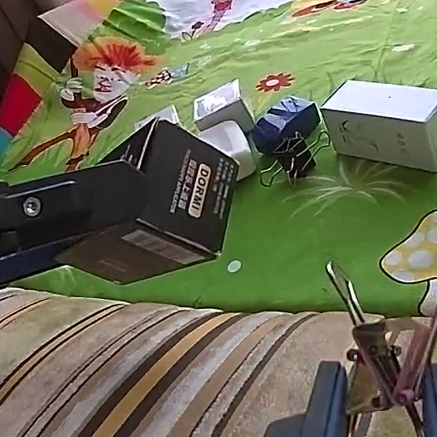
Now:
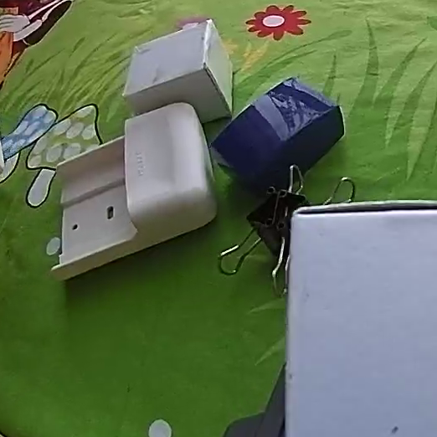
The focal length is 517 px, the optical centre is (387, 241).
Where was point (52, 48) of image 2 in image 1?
[122, 126]
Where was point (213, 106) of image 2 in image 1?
[245, 122]
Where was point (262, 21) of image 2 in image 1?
[265, 84]
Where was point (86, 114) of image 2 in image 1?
hidden
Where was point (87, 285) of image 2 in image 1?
hidden
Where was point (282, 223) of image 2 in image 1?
[292, 152]
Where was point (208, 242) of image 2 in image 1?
[253, 182]
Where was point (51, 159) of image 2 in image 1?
hidden
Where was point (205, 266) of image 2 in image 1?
[253, 191]
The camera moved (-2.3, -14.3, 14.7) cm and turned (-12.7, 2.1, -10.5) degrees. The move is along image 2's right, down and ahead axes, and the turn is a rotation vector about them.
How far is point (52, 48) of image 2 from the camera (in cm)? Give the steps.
Match in image 1: (122, 126)
Lens distortion: too large to triangulate
Estimated depth ≈ 30.9 cm
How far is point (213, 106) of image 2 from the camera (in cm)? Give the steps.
Match in image 1: (245, 122)
Lens distortion: too large to triangulate
Estimated depth ≈ 22.8 cm
